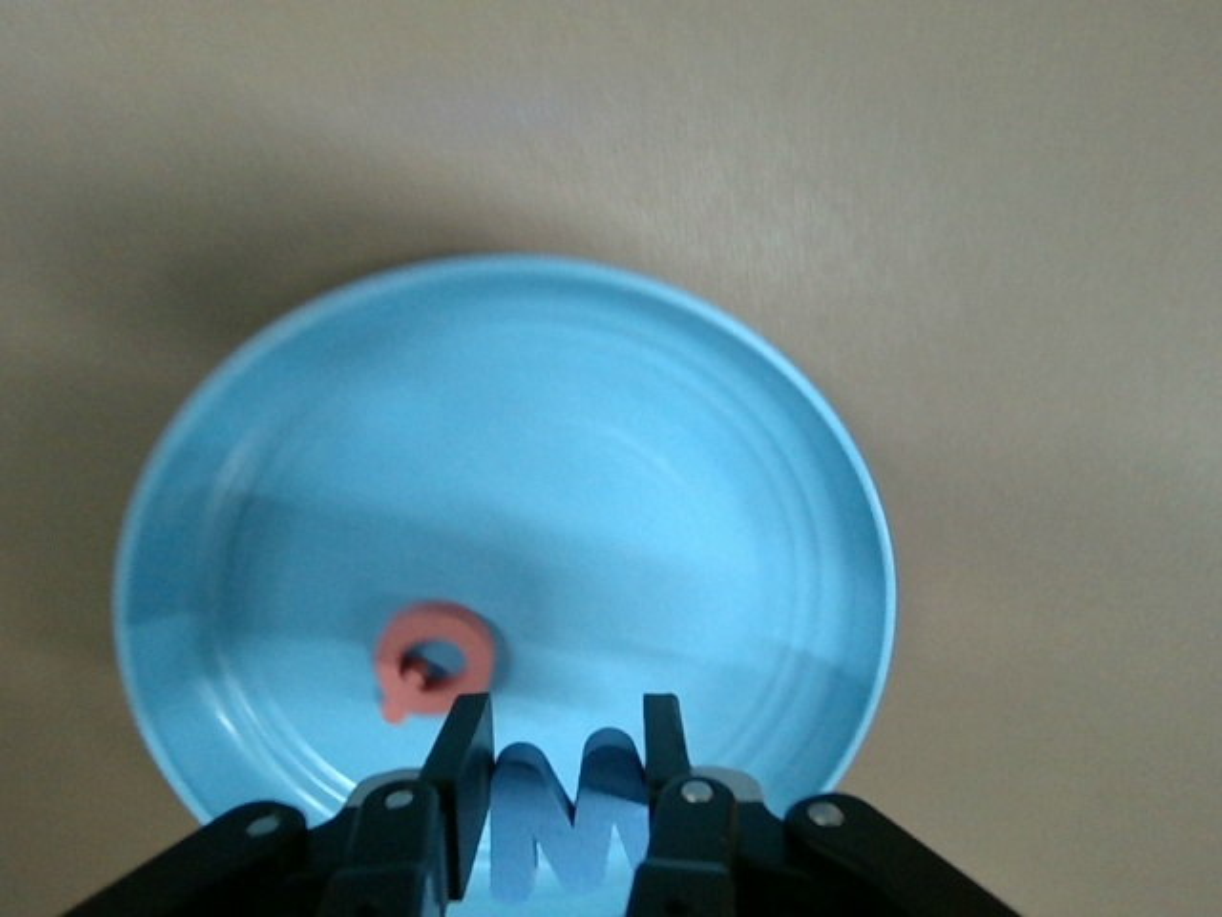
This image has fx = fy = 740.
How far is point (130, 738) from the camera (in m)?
0.213
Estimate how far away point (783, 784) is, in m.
0.219
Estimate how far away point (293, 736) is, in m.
0.210
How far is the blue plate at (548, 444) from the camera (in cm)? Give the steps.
Actual span ≈ 18.5 cm
Opposite edges: (120, 547), (884, 525)
Span in the image = √((884 − 120)² + (547 − 525)²) = 764 px
Depth = focal length × actual span ÷ span in the image = 740 × 18.5 ÷ 764 = 17.9 cm
